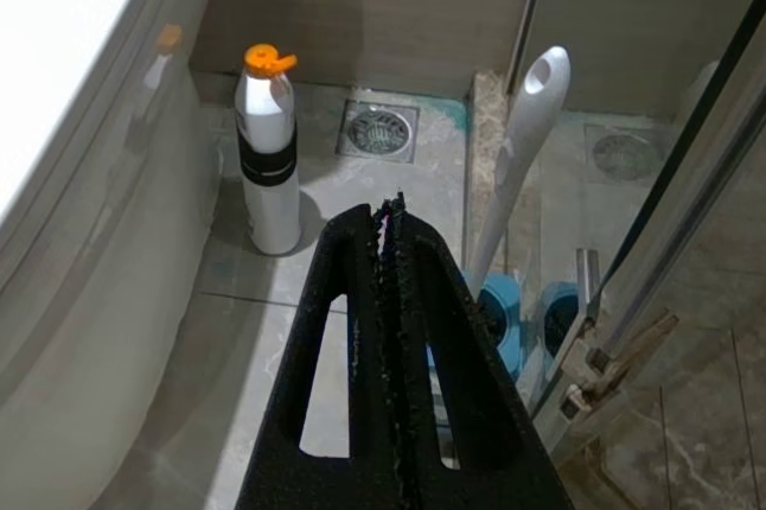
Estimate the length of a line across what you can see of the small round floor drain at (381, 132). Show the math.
Actual size ≈ 7.9 cm
Edges: (346, 132), (408, 132)
Size in pixels = 408 - 346 = 62 px
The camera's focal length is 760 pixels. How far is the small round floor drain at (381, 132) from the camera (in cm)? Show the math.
Distance = focal length * actual size / size in pixels = 760 * 7.9 / 62 = 96.8 cm
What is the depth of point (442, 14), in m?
0.900
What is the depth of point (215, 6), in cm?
93.4
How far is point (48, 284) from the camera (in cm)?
42.0
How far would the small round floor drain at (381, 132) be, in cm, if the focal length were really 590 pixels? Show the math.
Distance = focal length * actual size / size in pixels = 590 * 7.9 / 62 = 75.2 cm
